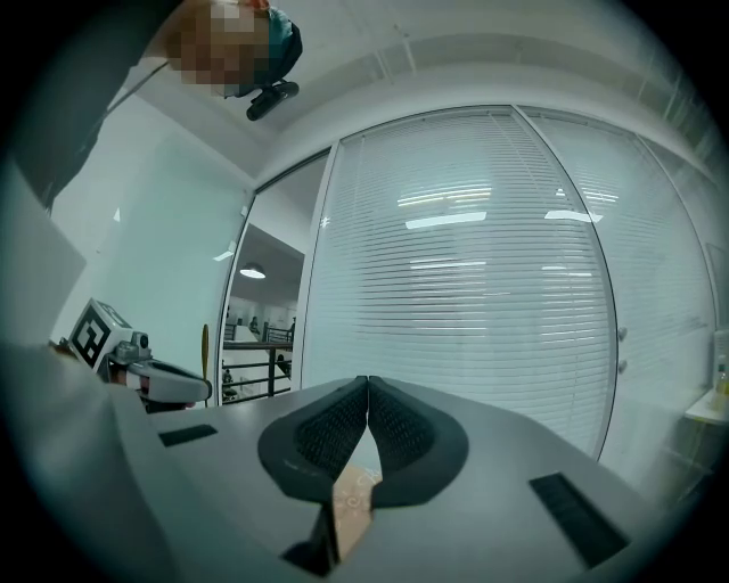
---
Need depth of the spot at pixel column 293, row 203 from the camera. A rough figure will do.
1.83 m.
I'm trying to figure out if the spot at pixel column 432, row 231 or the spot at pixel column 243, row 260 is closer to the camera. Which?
The spot at pixel column 432, row 231.
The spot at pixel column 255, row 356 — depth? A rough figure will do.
1.79 m.
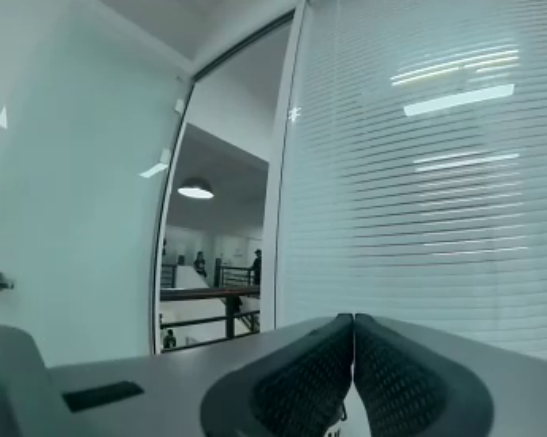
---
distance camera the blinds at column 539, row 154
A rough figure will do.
0.26 m.
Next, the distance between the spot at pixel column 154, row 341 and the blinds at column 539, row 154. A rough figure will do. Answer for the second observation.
1.72 m.
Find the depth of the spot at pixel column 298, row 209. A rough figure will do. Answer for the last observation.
0.66 m.
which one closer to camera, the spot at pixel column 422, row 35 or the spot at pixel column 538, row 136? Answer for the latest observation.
The spot at pixel column 538, row 136.
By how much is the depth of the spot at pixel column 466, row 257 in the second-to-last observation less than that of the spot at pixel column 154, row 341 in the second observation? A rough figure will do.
0.78 m.
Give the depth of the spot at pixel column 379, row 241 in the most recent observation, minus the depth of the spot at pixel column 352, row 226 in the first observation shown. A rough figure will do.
-0.19 m.
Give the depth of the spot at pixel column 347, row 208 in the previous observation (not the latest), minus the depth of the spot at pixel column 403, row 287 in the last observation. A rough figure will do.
0.28 m.
